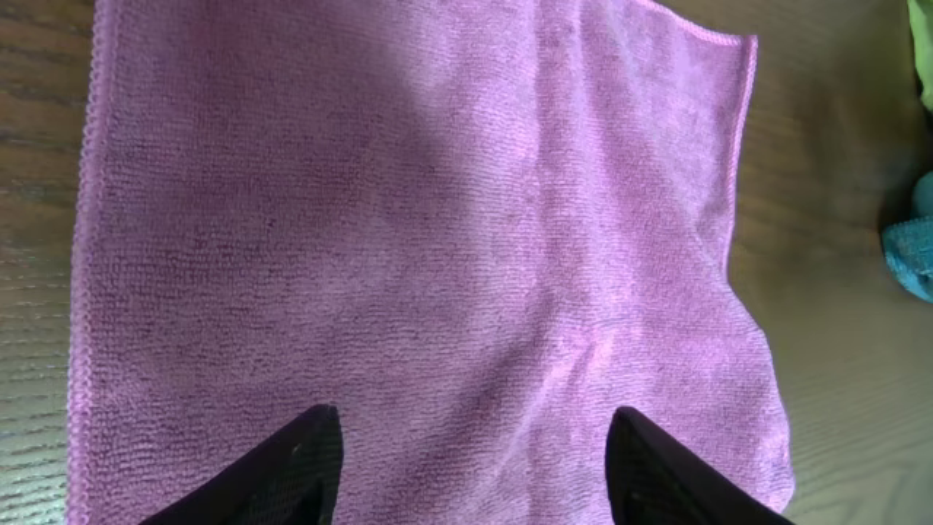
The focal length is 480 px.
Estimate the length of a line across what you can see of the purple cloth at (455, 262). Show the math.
True size ~ 27.6 cm
Edges: (75, 262), (725, 262)
Size in the image = 725 - 75 = 650 px
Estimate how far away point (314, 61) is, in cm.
15.7
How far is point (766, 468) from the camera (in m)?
0.241
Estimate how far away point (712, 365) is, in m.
0.239
